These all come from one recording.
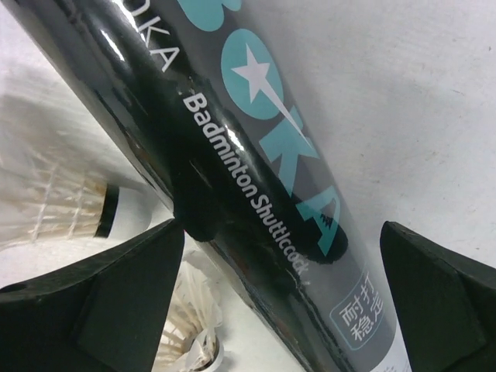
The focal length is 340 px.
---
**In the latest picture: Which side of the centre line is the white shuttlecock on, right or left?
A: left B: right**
A

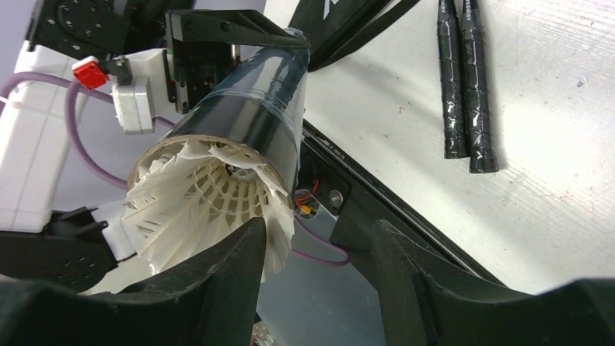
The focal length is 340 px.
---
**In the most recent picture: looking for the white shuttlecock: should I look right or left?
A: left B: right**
A

